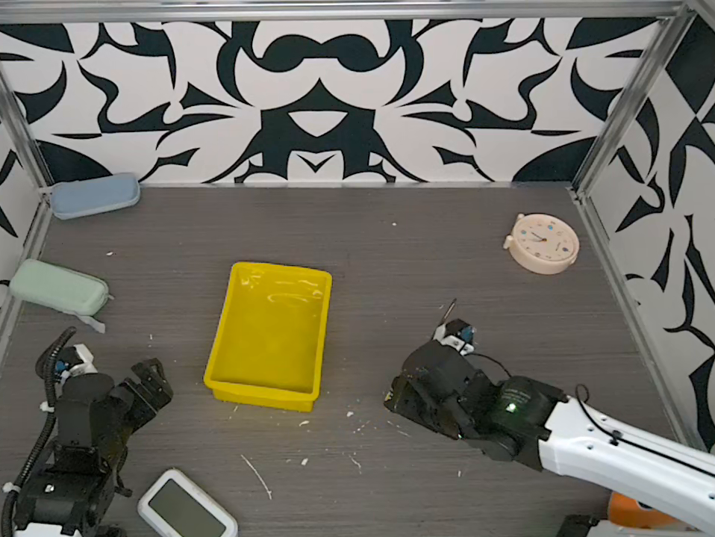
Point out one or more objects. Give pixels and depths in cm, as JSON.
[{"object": "pink round alarm clock", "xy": [540, 244], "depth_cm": 110.0}, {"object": "green glasses case", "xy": [42, 282], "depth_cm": 104.1}, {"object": "yellow plastic bin", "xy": [269, 346], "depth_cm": 97.3}, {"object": "white digital display device", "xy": [205, 536], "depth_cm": 75.7}]
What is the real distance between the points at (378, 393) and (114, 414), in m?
0.452
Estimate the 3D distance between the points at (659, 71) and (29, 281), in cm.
121.1
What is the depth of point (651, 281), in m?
1.049
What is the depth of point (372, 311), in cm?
103.6
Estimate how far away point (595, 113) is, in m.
1.143
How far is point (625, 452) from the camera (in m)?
0.501
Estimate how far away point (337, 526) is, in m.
0.808
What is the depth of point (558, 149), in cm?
121.1
